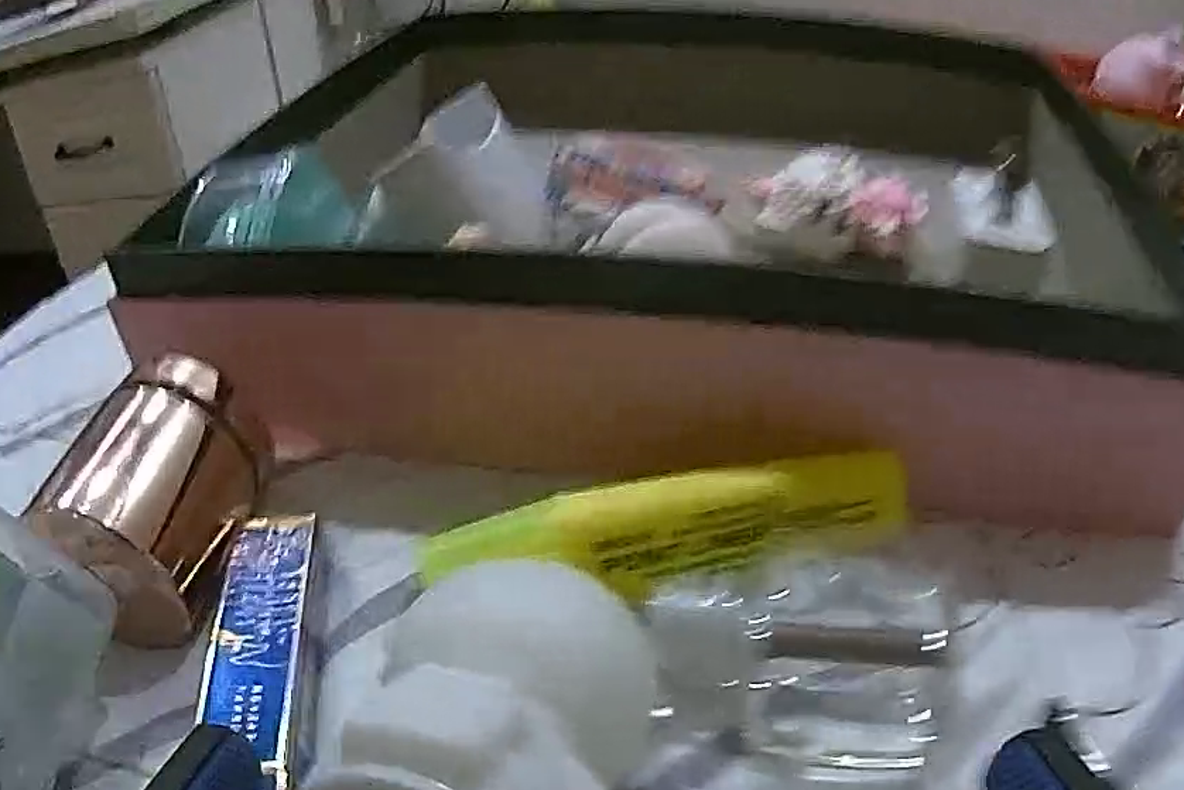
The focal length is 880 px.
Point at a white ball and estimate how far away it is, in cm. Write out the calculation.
Position in the image: (540, 639)
Opposite edges: (422, 592), (652, 708)
Size in pixels = √((652 - 422)² + (708 - 592)²) = 258 px
Real size ≈ 4.0 cm
Distance from the camera = focal length · real size / size in pixels = 880 · 4.0 / 258 = 13.6 cm
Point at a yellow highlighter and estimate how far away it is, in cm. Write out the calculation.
Position in the image: (681, 512)
Opposite edges: (419, 579), (906, 494)
Size in pixels = √((906 - 419)² + (579 - 494)²) = 494 px
Real size ≈ 10.3 cm
Distance from the camera = focal length · real size / size in pixels = 880 · 10.3 / 494 = 18.3 cm
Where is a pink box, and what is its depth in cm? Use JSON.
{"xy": [639, 385], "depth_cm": 18.4}
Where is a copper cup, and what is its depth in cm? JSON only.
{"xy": [144, 498], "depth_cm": 16.1}
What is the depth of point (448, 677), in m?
0.11
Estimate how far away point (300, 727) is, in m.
0.15
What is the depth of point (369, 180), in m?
0.32
